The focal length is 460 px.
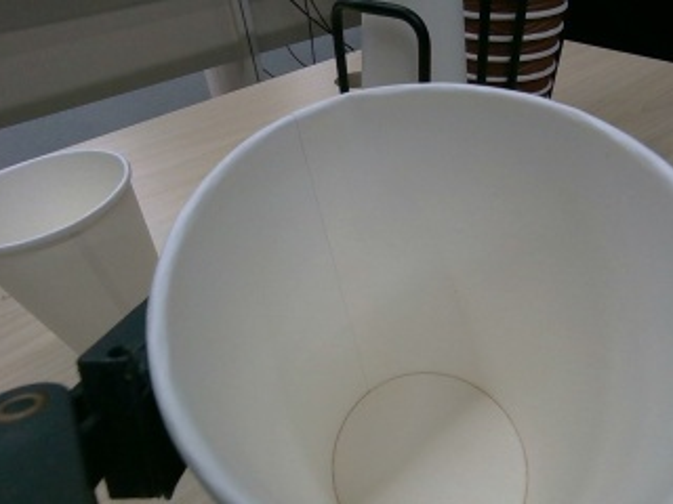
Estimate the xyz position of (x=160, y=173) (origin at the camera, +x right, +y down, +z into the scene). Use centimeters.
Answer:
(-14.8, -6.7, 40.4)

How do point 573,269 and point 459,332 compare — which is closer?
point 573,269

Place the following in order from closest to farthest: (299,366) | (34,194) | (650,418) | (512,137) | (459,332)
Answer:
(650,418), (512,137), (299,366), (459,332), (34,194)

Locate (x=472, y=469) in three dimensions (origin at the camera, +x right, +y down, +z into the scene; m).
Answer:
(0.040, 0.065, 0.132)

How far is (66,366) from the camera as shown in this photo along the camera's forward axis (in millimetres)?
252

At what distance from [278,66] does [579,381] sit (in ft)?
7.00

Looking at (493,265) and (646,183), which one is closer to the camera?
(646,183)

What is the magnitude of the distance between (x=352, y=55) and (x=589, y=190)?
55.2 cm

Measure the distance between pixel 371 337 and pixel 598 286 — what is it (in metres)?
0.07

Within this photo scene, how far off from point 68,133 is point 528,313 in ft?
7.41

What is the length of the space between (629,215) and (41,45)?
1553 mm

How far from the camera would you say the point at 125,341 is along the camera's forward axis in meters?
0.08

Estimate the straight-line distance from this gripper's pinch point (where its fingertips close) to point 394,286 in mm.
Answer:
22

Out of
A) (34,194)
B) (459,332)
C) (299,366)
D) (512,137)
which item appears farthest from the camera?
(34,194)

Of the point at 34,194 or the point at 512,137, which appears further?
the point at 34,194

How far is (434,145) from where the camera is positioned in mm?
100

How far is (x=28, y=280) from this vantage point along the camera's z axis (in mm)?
190

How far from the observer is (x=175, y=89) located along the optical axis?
213.7 cm

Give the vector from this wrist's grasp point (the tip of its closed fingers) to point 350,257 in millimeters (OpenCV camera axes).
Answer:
(-16, -6, 9)

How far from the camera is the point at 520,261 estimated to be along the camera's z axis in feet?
0.35

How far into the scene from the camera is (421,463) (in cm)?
13.7

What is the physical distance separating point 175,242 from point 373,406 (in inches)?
4.23

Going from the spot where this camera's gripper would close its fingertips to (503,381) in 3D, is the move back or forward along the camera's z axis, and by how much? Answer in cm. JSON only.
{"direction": "forward", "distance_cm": 2.7}

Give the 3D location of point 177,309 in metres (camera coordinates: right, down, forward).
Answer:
(-0.024, 0.009, 0.072)

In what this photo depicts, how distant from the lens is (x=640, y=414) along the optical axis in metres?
0.07

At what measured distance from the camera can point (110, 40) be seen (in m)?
1.36

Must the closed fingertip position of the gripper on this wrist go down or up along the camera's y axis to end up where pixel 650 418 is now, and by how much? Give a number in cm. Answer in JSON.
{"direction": "down", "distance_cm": 1.9}
